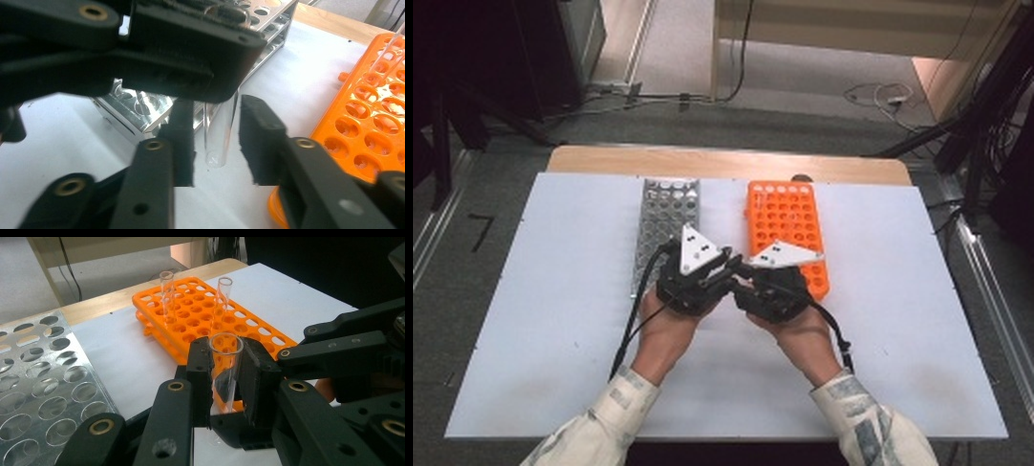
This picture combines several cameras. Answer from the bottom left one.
Q: Depth to the point at x=287, y=270, please. Give it in centimeters. No need to be exact. Number only.
A: 117
Q: Depth to the point at x=293, y=350, please. Give it in centimeters. No need to be exact. Number only.
A: 12
Q: Depth to the point at x=117, y=279, please. Give it in centimeters. No need to be exact. Number only.
A: 186
Q: Depth to the point at x=258, y=260, please. Give it in centimeters. No need to be exact. Number only.
A: 135
Q: Depth to the point at x=227, y=278, please. Give it in centimeters. No need to be exact. Number only.
A: 23
